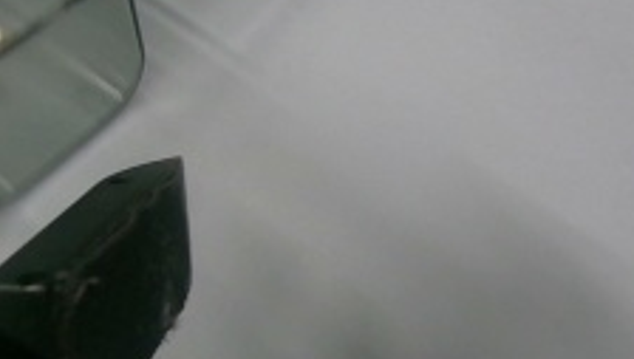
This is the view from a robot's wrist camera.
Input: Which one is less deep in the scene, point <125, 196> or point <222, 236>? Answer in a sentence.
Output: Point <125, 196> is the nearer one.
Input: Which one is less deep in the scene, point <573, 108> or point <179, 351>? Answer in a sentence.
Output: Point <179, 351> is the nearer one.
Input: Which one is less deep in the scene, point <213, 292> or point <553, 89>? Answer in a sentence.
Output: Point <213, 292> is the nearer one.
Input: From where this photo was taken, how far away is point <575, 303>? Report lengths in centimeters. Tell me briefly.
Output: Roughly 15.9 cm.
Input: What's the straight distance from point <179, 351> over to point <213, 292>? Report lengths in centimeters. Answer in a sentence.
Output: They're about 1.6 cm apart.
